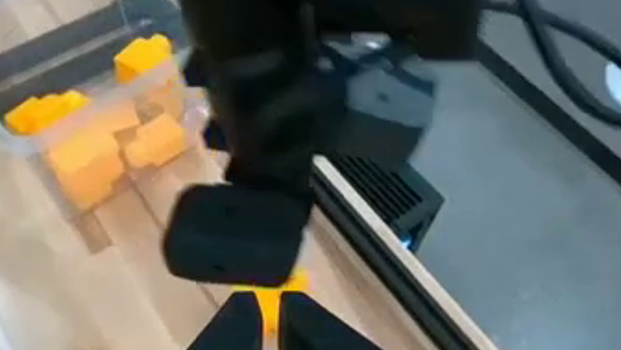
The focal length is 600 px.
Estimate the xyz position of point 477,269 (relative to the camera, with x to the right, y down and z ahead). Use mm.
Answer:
(403, 233, 1528)

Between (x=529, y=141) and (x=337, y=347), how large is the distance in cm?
180.3

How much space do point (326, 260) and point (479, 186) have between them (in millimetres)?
1195

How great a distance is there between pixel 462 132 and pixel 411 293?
1297mm

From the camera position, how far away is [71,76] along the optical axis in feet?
2.148

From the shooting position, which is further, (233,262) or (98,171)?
(98,171)

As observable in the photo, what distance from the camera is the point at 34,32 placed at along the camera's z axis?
2.256 ft

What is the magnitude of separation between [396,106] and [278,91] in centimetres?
5.7

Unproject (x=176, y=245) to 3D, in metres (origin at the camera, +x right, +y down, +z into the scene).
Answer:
(-0.063, 0.033, 0.274)

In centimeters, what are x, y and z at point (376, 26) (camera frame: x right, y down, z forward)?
(2.4, -5.6, 23.9)

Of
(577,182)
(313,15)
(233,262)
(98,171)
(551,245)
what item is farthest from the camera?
(577,182)

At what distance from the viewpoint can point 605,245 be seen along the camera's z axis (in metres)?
1.609

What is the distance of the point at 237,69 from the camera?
0.872 feet

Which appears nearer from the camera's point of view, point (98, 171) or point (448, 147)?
point (98, 171)

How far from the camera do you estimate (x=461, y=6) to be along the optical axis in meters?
0.227

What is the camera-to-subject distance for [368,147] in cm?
30.1

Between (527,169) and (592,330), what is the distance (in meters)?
0.458

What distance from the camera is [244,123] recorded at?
0.926ft

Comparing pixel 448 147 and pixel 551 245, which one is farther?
pixel 448 147

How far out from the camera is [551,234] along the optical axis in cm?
161.0

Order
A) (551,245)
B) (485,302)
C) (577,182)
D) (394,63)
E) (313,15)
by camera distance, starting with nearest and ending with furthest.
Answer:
(313,15) → (394,63) → (485,302) → (551,245) → (577,182)

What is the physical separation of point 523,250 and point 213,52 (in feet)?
4.760

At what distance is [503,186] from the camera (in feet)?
5.519
